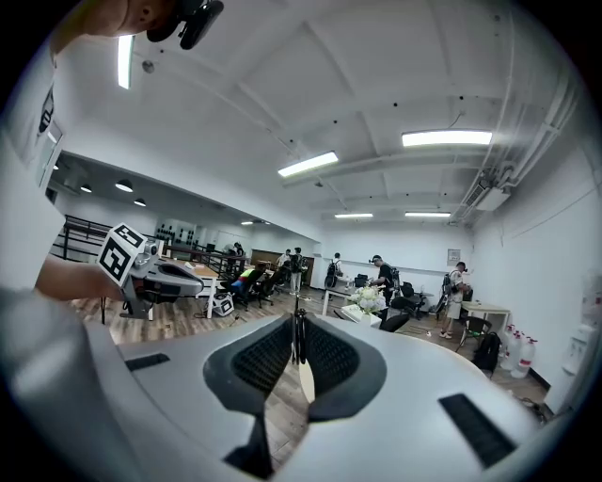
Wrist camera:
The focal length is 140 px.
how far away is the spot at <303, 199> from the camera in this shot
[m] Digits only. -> 4.77
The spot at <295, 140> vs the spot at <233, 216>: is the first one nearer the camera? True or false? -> True.
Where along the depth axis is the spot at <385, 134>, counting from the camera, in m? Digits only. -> 1.85
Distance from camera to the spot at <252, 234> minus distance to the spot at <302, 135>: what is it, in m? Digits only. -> 3.07
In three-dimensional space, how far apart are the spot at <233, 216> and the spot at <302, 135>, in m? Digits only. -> 3.64
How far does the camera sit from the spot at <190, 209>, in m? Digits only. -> 4.14
